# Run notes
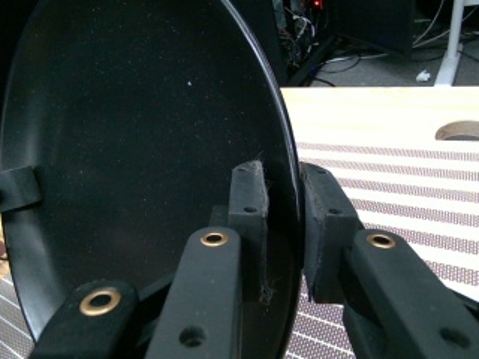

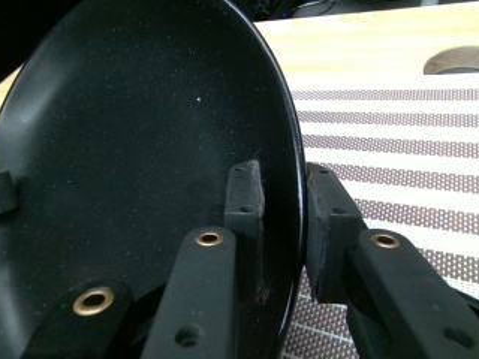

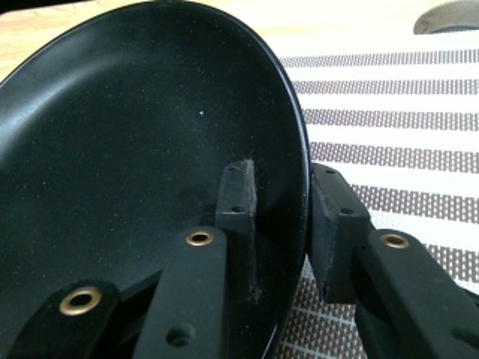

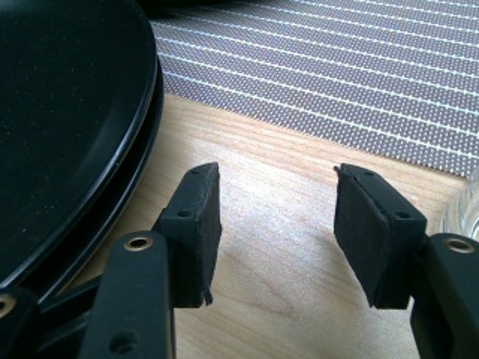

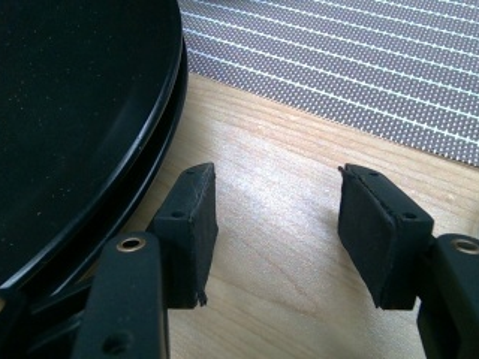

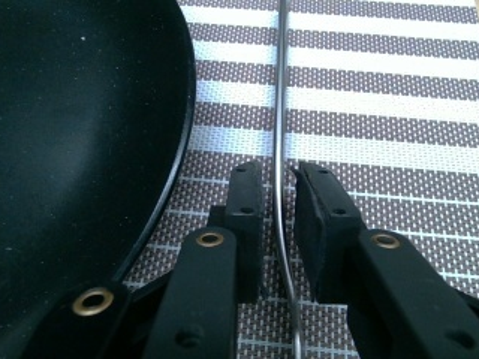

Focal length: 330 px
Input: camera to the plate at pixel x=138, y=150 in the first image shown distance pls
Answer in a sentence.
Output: Seen from the camera, the plate at pixel x=138, y=150 in the first image shown lies at a depth of 6.9 inches.
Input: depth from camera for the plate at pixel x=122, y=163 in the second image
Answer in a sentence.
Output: From where the picture was taken, the plate at pixel x=122, y=163 in the second image is about 6.9 inches away.
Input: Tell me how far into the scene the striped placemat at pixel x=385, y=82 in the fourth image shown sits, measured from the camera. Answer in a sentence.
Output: The striped placemat at pixel x=385, y=82 in the fourth image shown sits 6.0 inches from the camera.
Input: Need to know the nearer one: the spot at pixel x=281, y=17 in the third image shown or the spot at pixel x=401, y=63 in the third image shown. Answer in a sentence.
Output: Looking at the spot at pixel x=281, y=17 in the third image shown and the spot at pixel x=401, y=63 in the third image shown, what sits nearer the lens is the spot at pixel x=401, y=63 in the third image shown.
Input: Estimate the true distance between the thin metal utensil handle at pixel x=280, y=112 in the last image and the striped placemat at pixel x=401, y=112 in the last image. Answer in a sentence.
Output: Measured in 3D, the distance from the thin metal utensil handle at pixel x=280, y=112 in the last image to the striped placemat at pixel x=401, y=112 in the last image is 1.9 inches.
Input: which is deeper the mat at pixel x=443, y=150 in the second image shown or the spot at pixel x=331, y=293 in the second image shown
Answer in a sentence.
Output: As for the mat at pixel x=443, y=150 in the second image shown and the spot at pixel x=331, y=293 in the second image shown, the farther away is the mat at pixel x=443, y=150 in the second image shown.
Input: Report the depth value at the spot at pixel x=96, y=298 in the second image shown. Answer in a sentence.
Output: The estimated depth of the spot at pixel x=96, y=298 in the second image shown from the camera is 2.4 inches.
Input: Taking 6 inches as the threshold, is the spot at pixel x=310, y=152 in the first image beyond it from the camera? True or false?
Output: true
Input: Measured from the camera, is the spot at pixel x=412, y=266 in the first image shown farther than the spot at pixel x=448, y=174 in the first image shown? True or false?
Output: false
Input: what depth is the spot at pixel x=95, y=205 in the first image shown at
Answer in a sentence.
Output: Along the camera's viewing axis, the spot at pixel x=95, y=205 in the first image shown is 7.6 inches out.
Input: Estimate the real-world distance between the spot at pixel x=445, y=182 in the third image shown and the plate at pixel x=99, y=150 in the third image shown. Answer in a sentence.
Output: The vector from the spot at pixel x=445, y=182 in the third image shown to the plate at pixel x=99, y=150 in the third image shown has a length of 6.7 inches.
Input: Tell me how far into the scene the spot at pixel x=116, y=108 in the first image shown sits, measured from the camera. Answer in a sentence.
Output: The spot at pixel x=116, y=108 in the first image shown lies at roughly 7.1 inches from the camera.
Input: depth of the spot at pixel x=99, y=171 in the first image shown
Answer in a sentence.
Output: The image puts the spot at pixel x=99, y=171 in the first image shown at a depth of 7.5 inches.
